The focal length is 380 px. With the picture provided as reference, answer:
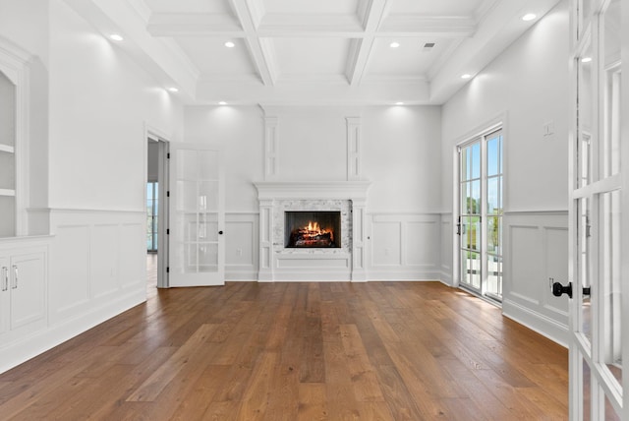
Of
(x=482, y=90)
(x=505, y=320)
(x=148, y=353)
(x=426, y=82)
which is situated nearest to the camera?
(x=148, y=353)

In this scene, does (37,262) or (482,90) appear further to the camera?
(482,90)

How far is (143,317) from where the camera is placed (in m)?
3.93

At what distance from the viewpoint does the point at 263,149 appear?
6.23 metres

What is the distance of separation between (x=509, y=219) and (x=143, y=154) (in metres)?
4.28

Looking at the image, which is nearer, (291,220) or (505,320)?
(505,320)

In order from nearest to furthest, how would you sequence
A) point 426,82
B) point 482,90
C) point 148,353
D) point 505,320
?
point 148,353 → point 505,320 → point 482,90 → point 426,82

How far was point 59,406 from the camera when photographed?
2.07m

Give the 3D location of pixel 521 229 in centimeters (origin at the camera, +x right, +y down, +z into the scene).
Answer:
(205, 19, 381)

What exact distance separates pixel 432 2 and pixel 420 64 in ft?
5.29

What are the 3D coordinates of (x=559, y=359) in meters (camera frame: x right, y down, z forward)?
(1.75, 1.06, 2.74)

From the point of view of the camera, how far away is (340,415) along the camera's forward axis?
196cm

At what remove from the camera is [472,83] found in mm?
5000

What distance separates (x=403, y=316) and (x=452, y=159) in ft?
9.22

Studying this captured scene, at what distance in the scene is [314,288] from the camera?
5.52 meters

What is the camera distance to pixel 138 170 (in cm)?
462

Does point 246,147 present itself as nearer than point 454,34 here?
No

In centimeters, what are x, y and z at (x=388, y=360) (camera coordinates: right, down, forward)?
(52, 106, 272)

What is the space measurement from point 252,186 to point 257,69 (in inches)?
71.3

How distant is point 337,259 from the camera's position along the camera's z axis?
6176 millimetres

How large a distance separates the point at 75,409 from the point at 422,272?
5.16m

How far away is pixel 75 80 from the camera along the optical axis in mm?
3422

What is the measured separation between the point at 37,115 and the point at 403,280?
203 inches
